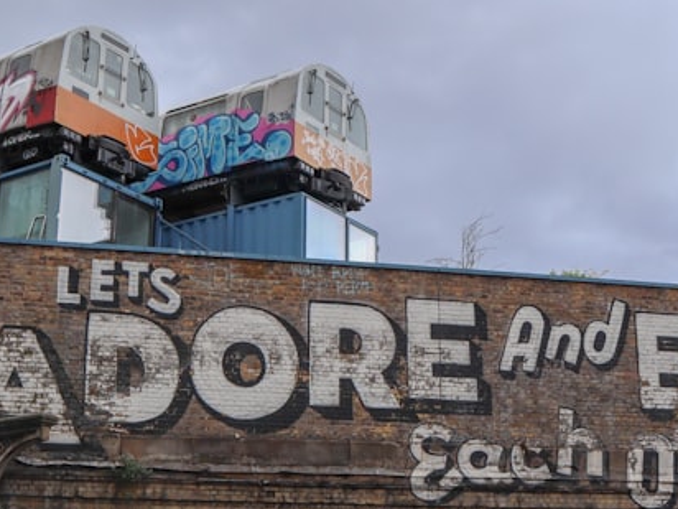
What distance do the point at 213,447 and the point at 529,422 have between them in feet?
15.6

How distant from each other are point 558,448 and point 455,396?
1.78 m

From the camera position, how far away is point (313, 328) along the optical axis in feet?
59.7

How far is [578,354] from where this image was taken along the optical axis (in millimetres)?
18976

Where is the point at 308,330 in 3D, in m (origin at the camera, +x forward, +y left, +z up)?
(18.16, 0.44, -1.12)

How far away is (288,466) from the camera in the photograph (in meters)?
17.4

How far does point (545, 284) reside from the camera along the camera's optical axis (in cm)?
1926

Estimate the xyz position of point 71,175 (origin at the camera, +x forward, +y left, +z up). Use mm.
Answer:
(22741, 4819, 1415)

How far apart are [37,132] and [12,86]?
131 cm

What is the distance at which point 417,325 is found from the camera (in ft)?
60.8

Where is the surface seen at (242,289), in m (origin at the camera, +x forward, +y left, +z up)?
(18.17, 1.40, -0.51)

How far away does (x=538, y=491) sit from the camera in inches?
712

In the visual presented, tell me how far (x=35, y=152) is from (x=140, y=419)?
25.5 feet

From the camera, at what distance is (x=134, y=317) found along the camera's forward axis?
17.7 meters

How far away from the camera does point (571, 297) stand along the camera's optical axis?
19.2 m

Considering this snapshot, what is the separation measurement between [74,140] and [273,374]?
7735 mm

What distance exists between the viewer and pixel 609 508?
1824 cm

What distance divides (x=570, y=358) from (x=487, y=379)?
1424 mm
